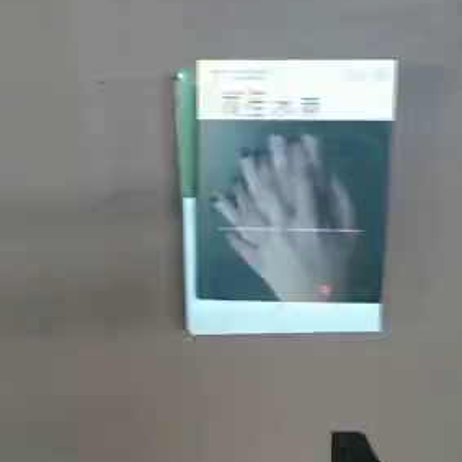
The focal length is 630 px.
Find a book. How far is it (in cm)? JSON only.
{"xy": [283, 139], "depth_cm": 54.3}
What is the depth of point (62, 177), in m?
0.609
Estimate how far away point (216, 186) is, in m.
0.558
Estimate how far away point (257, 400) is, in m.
0.633
